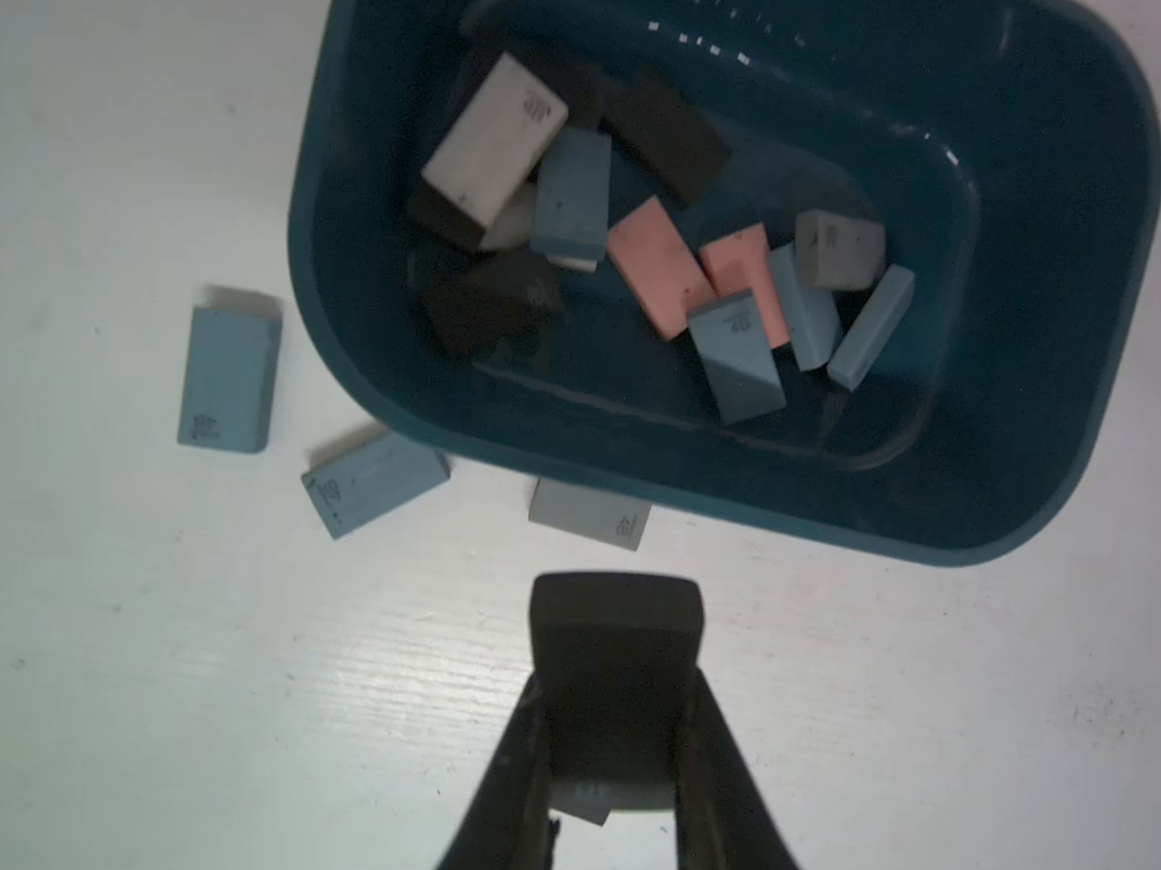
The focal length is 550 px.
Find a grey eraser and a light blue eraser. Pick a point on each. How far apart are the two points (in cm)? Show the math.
Grey eraser: at (235, 341), depth ~ 18.3 cm
Light blue eraser: at (882, 311), depth ~ 20.4 cm
Difference across the image ~ 22.8 cm
Depth difference = 20.4 - 18.3 = 2.1 cm
Total distance = sqrt(difference across the image**2 + depth difference**2) = sqrt(22.8**2 + 2.1**2) = 22.9 cm
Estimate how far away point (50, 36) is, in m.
0.175
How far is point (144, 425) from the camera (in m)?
0.189
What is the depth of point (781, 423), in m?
0.223
